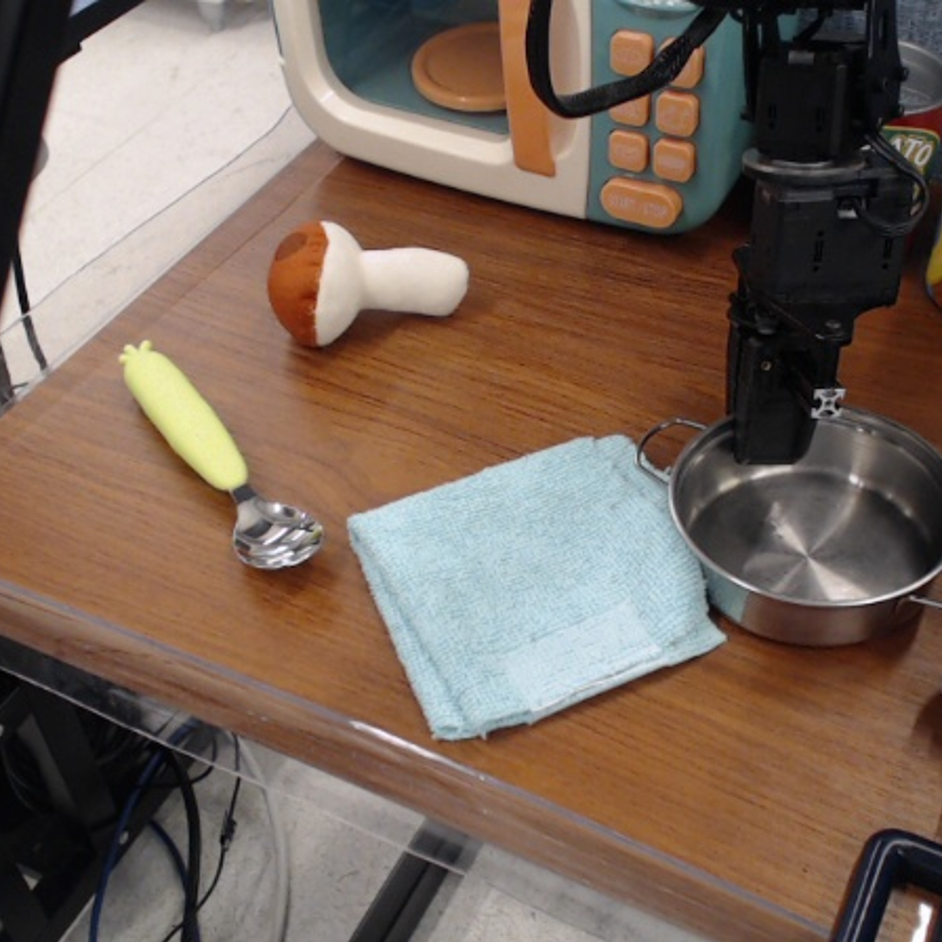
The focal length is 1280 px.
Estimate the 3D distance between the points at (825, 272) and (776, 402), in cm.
5.0
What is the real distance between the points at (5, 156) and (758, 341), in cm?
31.6
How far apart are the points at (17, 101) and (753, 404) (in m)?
0.322
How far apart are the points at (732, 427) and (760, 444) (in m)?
0.023
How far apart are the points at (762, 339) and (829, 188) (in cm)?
5.5
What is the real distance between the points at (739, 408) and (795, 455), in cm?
2.7
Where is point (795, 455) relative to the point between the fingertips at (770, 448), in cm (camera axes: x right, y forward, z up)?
0.8, -1.0, -0.3
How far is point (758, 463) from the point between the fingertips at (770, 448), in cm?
1.4
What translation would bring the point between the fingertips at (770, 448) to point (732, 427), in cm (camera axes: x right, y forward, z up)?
-1.4, 0.1, 0.8
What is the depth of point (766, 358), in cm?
43.8
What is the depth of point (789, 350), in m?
0.438
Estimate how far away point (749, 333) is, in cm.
46.2
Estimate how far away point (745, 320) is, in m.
0.463
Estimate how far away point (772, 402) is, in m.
0.456
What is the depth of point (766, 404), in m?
0.447
